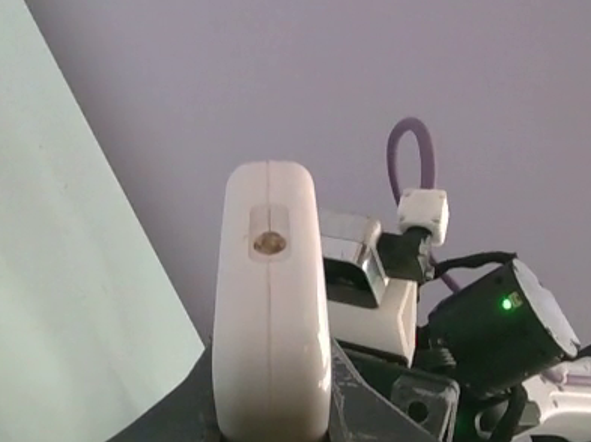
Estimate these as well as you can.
Relative to the camera, the remote control @ column 272, row 296 sits at a depth of 0.089 m.
Comparing the point at column 130, row 244 and the point at column 226, row 366, the smaller distance from the camera belongs to the point at column 226, row 366.
In this image, the depth of the point at column 522, row 191 is roughly 0.778 m.
From where the picture was taken, the point at column 178, row 149 is about 0.822 m away.
Between the point at column 139, row 71 and the point at column 555, row 412, the lens is nearest to the point at column 555, row 412.
